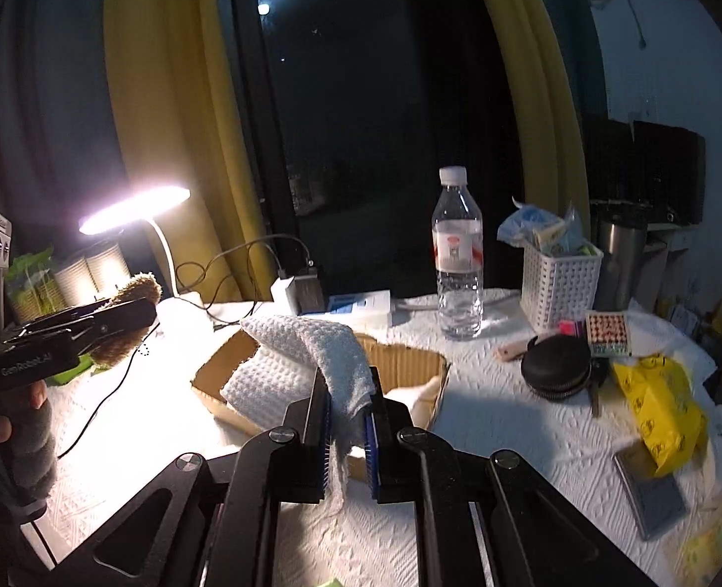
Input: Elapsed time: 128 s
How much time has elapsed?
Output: 128 seconds have elapsed.
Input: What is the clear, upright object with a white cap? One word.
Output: Bottle
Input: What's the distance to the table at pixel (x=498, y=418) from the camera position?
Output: 10.9 inches
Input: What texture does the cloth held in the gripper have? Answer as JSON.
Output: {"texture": "waffle-like"}
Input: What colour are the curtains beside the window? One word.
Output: Yellow
